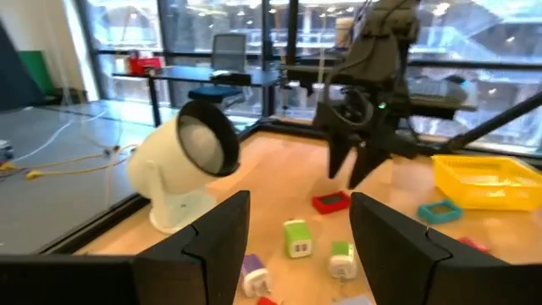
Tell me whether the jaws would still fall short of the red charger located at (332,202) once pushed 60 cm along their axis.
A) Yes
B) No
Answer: B) No
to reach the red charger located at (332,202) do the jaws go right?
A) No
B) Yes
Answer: B) Yes
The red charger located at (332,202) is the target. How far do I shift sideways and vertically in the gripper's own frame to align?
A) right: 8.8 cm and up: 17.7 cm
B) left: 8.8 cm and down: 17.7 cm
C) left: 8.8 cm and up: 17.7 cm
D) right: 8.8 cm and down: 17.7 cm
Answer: D) right: 8.8 cm and down: 17.7 cm
